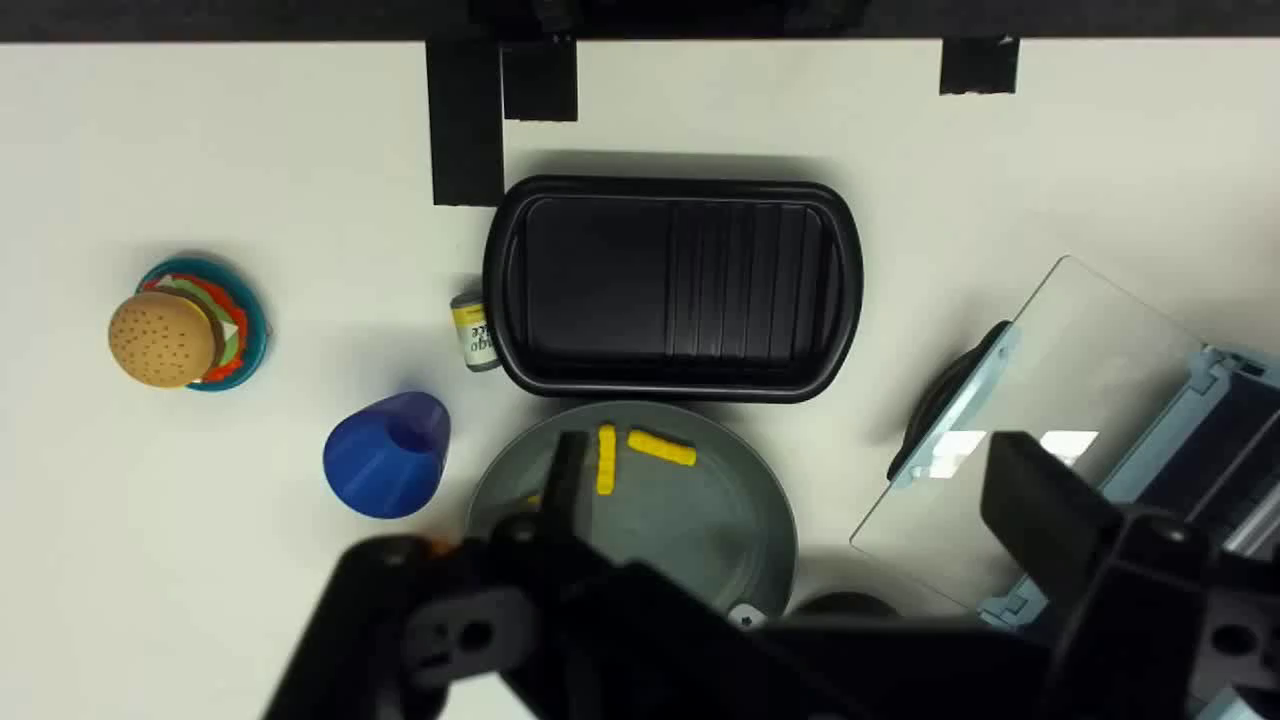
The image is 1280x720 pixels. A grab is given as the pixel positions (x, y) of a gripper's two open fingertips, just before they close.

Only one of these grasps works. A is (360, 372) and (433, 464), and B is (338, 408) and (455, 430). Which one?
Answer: B

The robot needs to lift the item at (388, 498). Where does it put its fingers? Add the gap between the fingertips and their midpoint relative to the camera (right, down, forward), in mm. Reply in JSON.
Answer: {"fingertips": [[350, 405], [449, 481]], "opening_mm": 90, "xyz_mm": [-177, 60, 537]}

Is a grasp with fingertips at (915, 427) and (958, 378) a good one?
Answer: No

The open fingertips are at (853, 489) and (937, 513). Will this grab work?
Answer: No

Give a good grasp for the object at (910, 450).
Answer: [[898, 399], [981, 396]]

